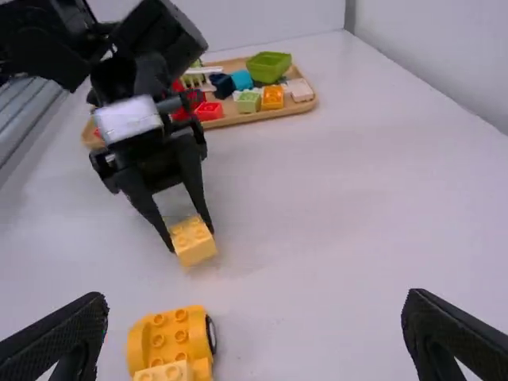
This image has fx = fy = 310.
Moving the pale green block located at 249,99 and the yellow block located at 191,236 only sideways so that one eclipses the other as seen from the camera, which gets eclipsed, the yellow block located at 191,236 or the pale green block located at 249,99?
the pale green block
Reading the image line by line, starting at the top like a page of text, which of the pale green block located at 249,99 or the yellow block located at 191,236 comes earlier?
the pale green block
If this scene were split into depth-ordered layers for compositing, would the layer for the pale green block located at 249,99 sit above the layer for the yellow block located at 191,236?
no
